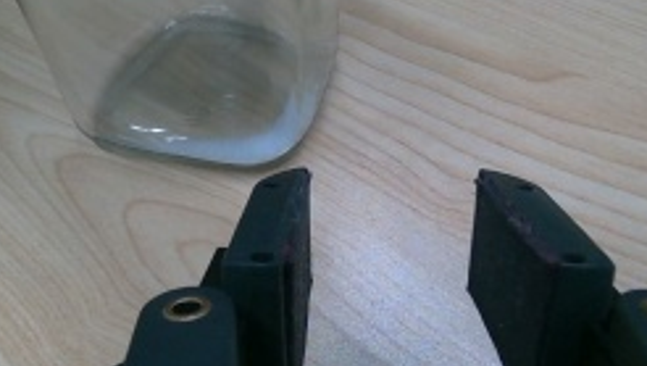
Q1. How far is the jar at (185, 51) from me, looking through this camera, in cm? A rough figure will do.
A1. 14 cm

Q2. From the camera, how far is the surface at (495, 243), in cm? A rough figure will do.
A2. 9 cm

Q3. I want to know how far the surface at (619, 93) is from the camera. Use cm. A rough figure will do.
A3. 18 cm

